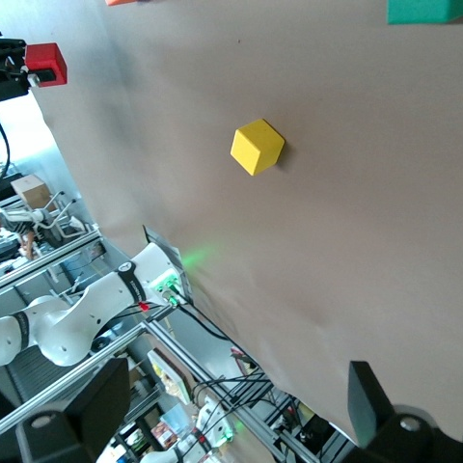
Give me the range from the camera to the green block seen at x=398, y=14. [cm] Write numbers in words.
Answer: twenty-eight centimetres
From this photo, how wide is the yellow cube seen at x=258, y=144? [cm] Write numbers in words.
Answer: seven centimetres
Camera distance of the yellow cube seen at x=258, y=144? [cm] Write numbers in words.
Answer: forty-nine centimetres
